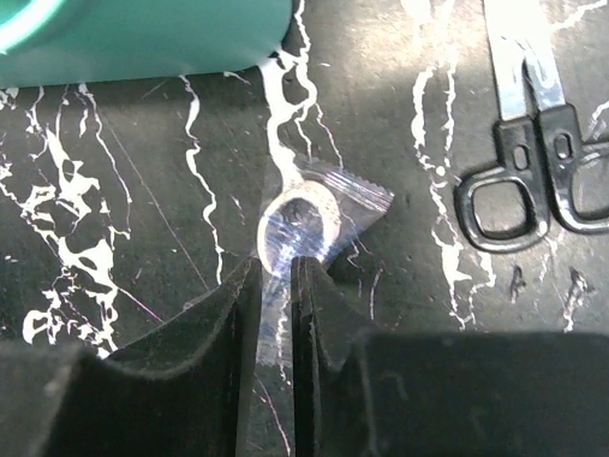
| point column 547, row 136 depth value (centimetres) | 15.9 |
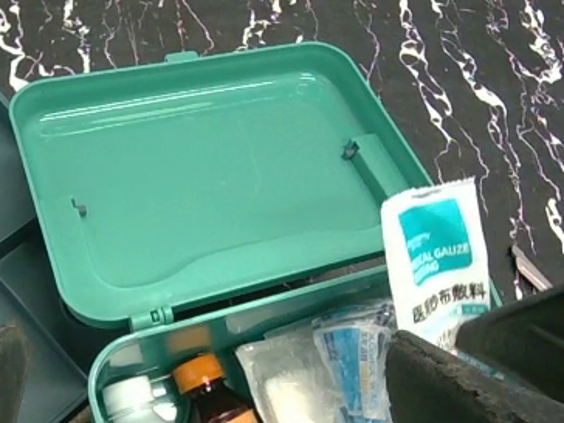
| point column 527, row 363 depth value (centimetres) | 24.4 |
